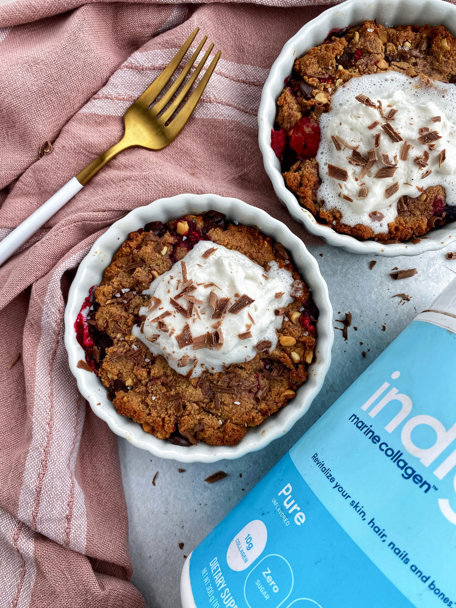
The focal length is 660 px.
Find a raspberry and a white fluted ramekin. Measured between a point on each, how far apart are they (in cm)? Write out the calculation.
Raspberry: at (305, 137), depth ≈ 28.1 cm
White fluted ramekin: at (96, 274), depth ≈ 28.2 cm
Offset in the image plane ≈ 10.7 cm
Depth offset = 28.2 − 28.1 = 0.1 cm
Straight-line distance = √(offset in the image plane² + depth offset²) = √(10.7² + 0.1²) = 10.7 cm
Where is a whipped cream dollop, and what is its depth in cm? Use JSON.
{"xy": [213, 309], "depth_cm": 25.9}
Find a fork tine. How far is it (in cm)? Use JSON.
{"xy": [192, 100], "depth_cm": 29.5}
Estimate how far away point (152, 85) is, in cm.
29.6
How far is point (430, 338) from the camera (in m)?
0.225
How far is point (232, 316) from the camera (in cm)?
26.0
